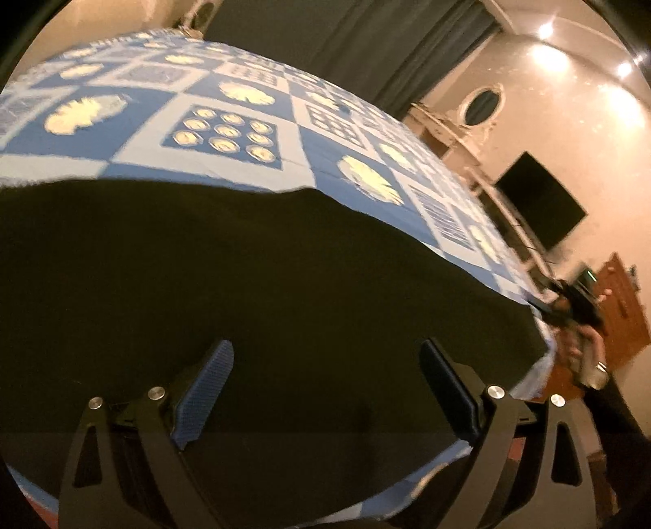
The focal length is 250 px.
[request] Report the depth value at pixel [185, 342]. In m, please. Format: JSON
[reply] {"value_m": 0.107}
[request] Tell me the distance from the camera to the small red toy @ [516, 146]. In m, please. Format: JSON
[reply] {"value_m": null}
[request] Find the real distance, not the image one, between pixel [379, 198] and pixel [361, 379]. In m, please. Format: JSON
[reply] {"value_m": 0.279}
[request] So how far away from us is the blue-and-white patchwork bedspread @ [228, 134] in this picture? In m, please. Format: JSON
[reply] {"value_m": 0.264}
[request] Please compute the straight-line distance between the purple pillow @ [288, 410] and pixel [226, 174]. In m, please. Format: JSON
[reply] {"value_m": null}
